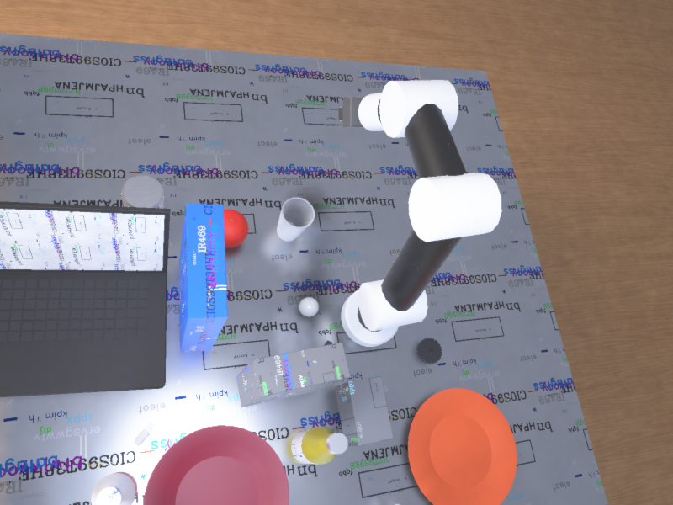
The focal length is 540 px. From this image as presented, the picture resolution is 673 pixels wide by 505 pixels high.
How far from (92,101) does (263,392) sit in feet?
2.403

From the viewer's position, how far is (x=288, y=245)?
1.169m

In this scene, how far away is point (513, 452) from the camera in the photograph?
45.13 inches

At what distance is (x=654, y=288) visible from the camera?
253.2 cm

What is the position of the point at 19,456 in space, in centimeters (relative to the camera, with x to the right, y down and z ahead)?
(-52.1, 33.6, 89.5)

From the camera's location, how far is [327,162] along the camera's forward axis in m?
1.272

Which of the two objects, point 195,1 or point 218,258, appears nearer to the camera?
point 218,258

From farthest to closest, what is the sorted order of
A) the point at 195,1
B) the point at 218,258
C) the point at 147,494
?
1. the point at 195,1
2. the point at 147,494
3. the point at 218,258

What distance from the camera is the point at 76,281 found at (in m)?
1.003

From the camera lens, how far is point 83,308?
991mm

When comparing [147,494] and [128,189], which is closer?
[147,494]

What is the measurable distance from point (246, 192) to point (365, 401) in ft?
1.666

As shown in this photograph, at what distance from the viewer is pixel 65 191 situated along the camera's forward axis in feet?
3.495

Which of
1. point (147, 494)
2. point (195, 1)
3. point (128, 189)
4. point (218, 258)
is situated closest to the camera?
point (218, 258)

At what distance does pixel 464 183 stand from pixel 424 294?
0.301 meters

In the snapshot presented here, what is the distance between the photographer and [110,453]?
0.936 metres

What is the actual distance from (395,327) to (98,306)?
58.2cm

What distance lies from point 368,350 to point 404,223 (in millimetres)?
319

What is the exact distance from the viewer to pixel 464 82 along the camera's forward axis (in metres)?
1.494

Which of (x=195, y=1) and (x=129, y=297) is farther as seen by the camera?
(x=195, y=1)

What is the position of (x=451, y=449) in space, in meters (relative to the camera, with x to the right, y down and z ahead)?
(0.236, 0.404, 1.119)

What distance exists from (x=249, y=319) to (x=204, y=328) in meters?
0.235

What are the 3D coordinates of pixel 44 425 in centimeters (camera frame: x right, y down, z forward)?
(-49.5, 29.3, 92.0)
